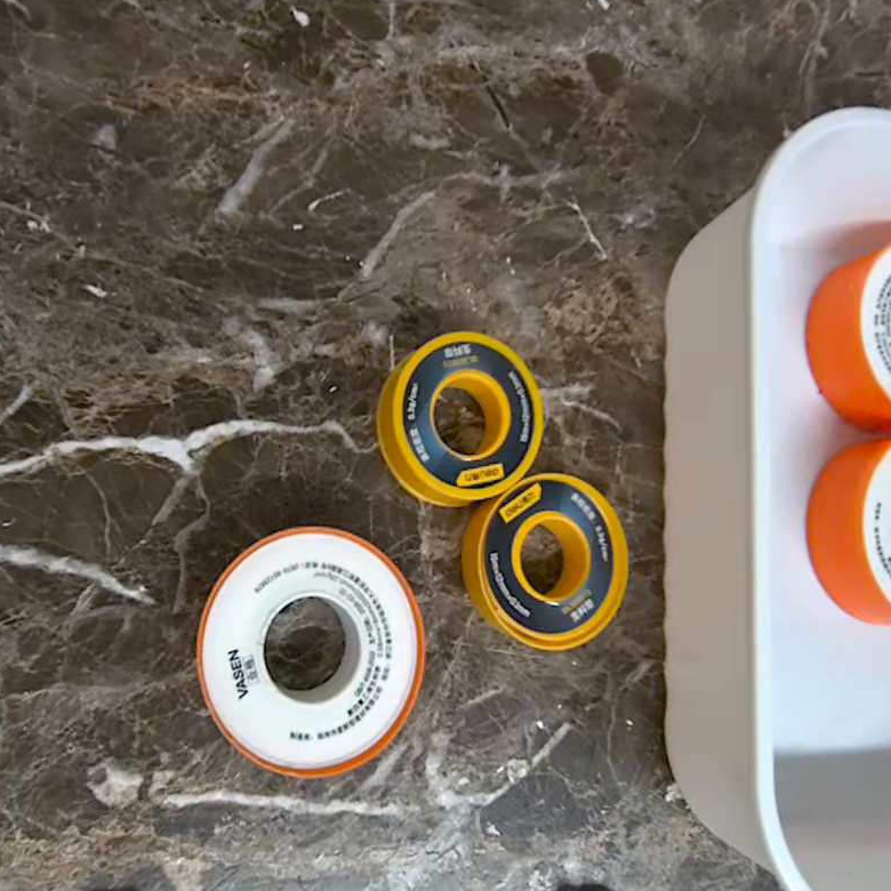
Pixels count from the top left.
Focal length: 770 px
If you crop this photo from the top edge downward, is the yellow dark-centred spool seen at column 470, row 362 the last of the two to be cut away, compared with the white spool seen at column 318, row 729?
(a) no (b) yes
a
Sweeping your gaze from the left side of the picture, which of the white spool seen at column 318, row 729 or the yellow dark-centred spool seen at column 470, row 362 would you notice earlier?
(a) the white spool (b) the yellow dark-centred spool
a
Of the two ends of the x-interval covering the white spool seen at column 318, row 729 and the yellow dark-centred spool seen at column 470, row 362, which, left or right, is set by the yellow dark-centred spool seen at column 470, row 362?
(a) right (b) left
a
